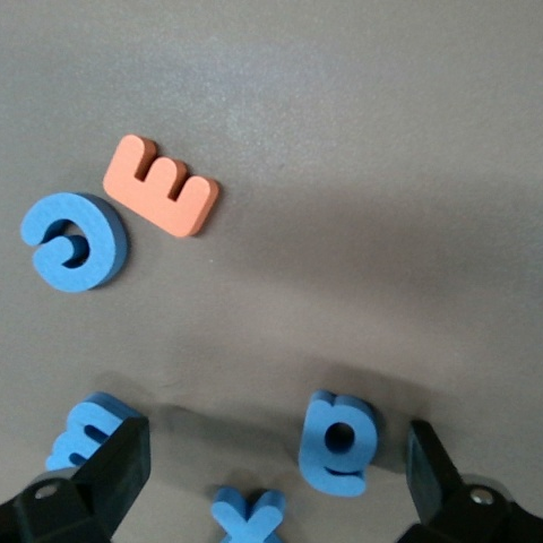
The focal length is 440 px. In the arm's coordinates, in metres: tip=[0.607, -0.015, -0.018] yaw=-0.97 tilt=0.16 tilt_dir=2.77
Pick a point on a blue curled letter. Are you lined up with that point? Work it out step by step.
Blue curled letter: at (72, 263)
Spot straight below the gripper: (279, 442)
Error right in the picture ≈ -0.064 m
Error up in the picture ≈ 0.071 m
Picture right, in the arm's axes = (cos(yaw), sin(yaw)) = (cos(-0.97), sin(-0.97)) = (0.565, -0.825)
Picture up, in the arm's axes = (-sin(yaw), cos(yaw)) = (0.825, 0.565)
Move = error right × picture right + error up × picture up = -0.064 × (0.565, -0.825) + 0.071 × (0.825, 0.565) = (0.022, 0.093) m
Target = tip + move = (0.607, -0.015) + (0.022, 0.093) = (0.629, 0.078) m
Distance to move = √(0.022² + 0.093²) = 0.096 m
Lined up (within 0.02 m)? 0.096 ≥ 0.02, so no
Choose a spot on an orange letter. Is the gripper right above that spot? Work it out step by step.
Orange letter: at (175, 204)
Spot straight below the gripper: (279, 442)
Error right in the picture ≈ -0.025 m
Error up in the picture ≈ 0.090 m
Picture right, in the arm's axes = (cos(yaw), sin(yaw)) = (cos(-0.97), sin(-0.97)) = (0.565, -0.825)
Picture up, in the arm's axes = (-sin(yaw), cos(yaw)) = (0.825, 0.565)
Move = error right × picture right + error up × picture up = -0.025 × (0.565, -0.825) + 0.090 × (0.825, 0.565) = (0.060, 0.071) m
Target = tip + move = (0.607, -0.015) + (0.060, 0.071) = (0.667, 0.056) m
Distance to move = √(0.060² + 0.071²) = 0.093 m
Lined up (within 0.02 m)? 0.093 ≥ 0.02, so no
